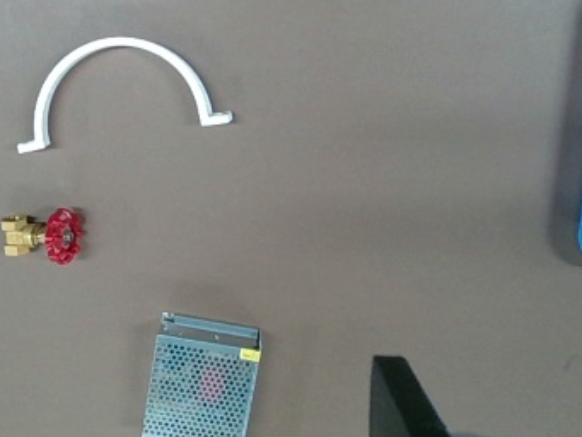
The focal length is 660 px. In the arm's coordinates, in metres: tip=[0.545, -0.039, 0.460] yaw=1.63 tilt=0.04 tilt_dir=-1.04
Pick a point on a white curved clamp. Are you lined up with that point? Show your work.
White curved clamp: pixel (209, 118)
Where the gripper would land: (224, 155)
Offset right in the image ~ -0.013 m
Offset up in the image ~ 0.037 m
Image right, in the arm's axes = (cos(yaw), sin(yaw)) = (cos(1.63), sin(1.63)) = (-0.059, 0.998)
Image up, in the arm's axes = (-sin(yaw), cos(yaw)) = (-0.998, -0.059)
Move = offset right * image right + offset up * image up = -0.013 * (-0.059, 0.998) + 0.037 * (-0.998, -0.059) = (-0.036, -0.015) m
New position = tip + move = (0.545, -0.039) + (-0.036, -0.015) = (0.509, -0.054) m
Length of the move = sqrt((-0.036)**2 + (-0.015)**2) = 0.039 m
Lined up (within 0.02 m)? 0.039 >= 0.02, so no
